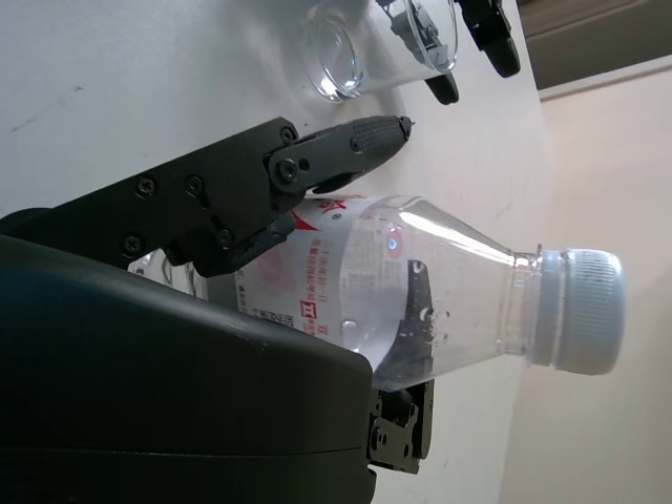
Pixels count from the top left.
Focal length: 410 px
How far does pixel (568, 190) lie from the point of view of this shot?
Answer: 81.2 centimeters
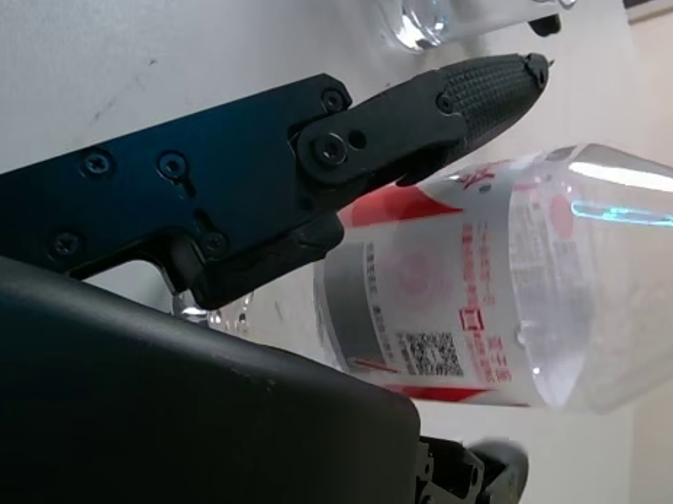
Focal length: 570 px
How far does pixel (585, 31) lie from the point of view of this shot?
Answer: 55.1 centimeters
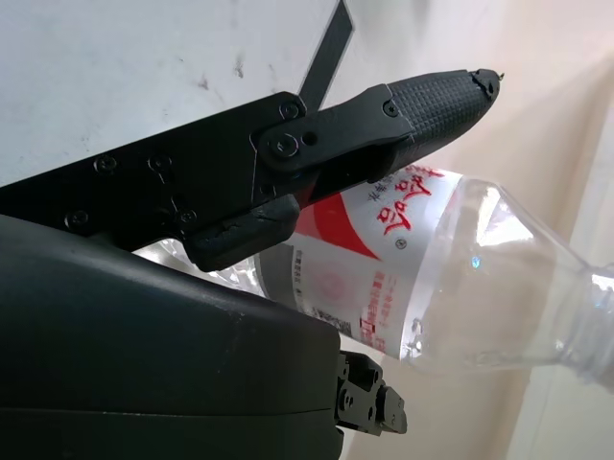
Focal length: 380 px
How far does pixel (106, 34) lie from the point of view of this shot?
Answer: 12.9 centimeters
